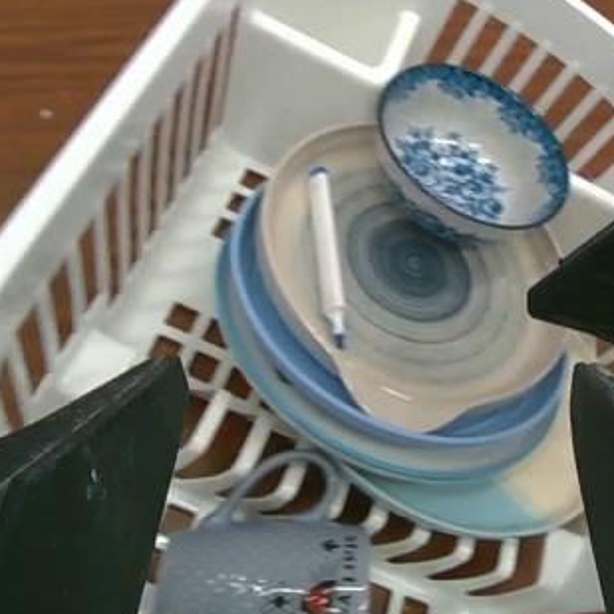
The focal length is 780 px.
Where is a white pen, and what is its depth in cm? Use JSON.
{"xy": [318, 177], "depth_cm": 43.4}
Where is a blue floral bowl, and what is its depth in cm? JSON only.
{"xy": [473, 161], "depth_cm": 48.2}
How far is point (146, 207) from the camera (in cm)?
38.3
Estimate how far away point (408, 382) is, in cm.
38.7
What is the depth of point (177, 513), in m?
0.383
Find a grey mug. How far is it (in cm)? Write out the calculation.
Location: (275, 593)
Edges: (195, 528), (368, 586)
Size in pixels = sqrt((368 - 195)^2 + (586 - 528)^2) = 182 px
Physical size ≈ 8.0 cm
Depth = focal length * physical size / size in pixels = 780 * 8.0 / 182 = 34.3 cm
